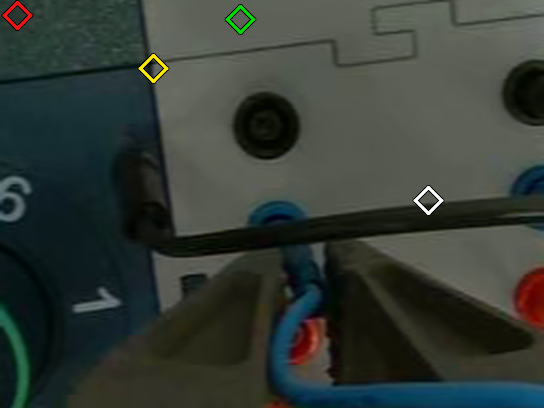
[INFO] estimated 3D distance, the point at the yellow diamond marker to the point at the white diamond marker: 6 centimeters
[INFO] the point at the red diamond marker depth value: 15 centimeters
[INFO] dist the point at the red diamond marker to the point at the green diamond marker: 4 centimeters
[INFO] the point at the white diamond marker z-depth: 17 centimeters
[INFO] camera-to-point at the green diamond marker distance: 16 centimeters
